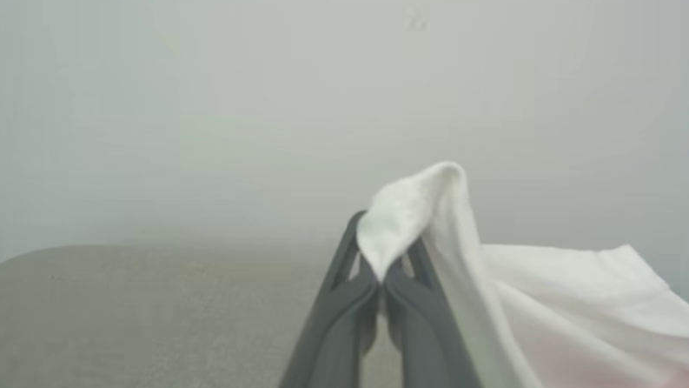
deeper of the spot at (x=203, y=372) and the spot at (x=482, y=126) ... The spot at (x=482, y=126).
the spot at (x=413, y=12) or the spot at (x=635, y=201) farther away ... The spot at (x=635, y=201).
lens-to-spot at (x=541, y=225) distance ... 612 millimetres.
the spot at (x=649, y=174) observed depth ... 559 millimetres.
